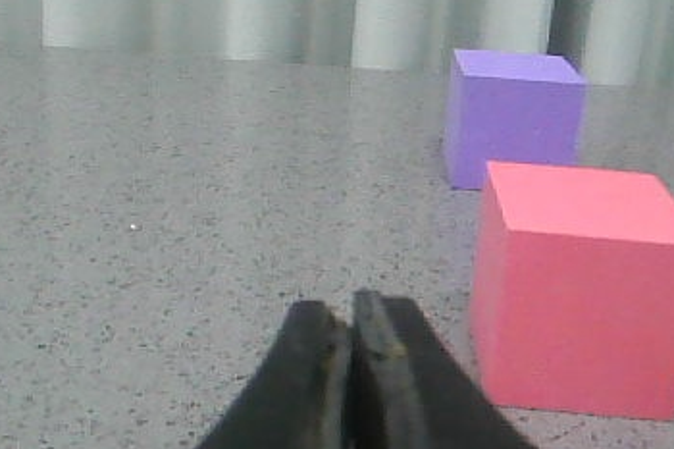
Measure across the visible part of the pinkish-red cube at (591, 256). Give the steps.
Real size: about 8.4 cm
Edge pixels: (576, 411), (600, 168)
Size in the image = sqrt((600 - 576)^2 + (411 - 168)^2) = 244 px
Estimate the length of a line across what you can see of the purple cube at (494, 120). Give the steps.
Real size: about 6.7 cm
Edge pixels: (447, 120), (582, 120)
Size in the image = 582 - 447 = 135 px
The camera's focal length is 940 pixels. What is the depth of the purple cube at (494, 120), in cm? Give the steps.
Distance = focal length * real size / size in the image = 940 * 6.7 / 135 = 46.7 cm
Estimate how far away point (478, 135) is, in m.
0.474
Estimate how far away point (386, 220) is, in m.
0.435
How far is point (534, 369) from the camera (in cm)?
29.5
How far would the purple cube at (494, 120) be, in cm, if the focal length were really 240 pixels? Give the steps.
Distance = focal length * real size / size in the image = 240 * 6.7 / 135 = 11.9 cm
